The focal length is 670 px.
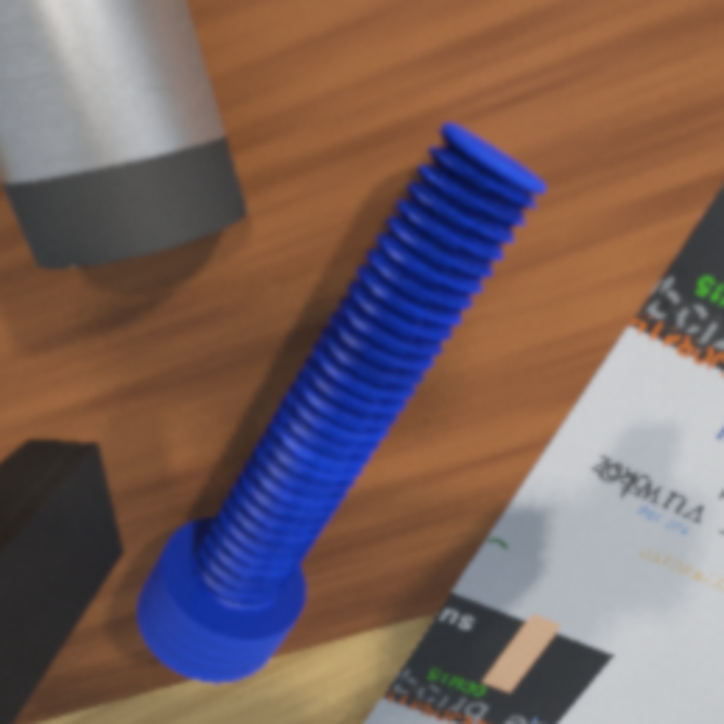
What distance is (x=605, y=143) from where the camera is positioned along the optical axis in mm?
114

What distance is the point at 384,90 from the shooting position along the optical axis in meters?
0.115

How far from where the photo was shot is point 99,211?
9.6 centimetres

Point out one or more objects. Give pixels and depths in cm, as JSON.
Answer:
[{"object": "bolt", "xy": [334, 417], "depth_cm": 11.6}]

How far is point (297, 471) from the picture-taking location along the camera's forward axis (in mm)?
121

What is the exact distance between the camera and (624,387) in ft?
0.439

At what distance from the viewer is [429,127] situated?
11.7cm

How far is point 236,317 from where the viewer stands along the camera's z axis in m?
0.137
